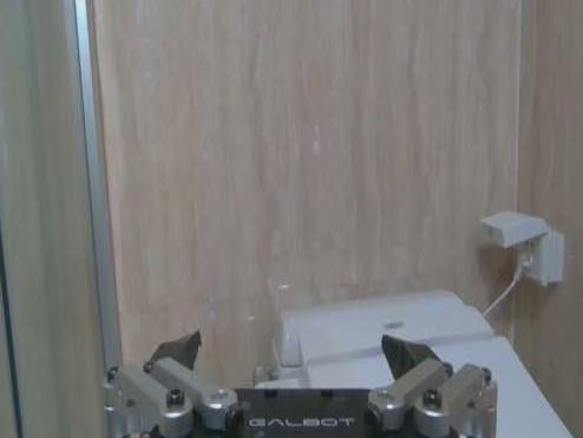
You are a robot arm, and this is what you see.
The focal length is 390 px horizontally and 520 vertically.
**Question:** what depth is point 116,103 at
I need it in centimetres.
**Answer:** approx. 87.8cm

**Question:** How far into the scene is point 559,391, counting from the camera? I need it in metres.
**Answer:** approx. 0.971m

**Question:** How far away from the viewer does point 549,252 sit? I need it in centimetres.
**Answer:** approx. 95.0cm

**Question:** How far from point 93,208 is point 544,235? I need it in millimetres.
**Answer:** approx. 1077mm

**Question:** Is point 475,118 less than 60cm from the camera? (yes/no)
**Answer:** no

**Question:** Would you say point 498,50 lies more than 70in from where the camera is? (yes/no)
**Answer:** no

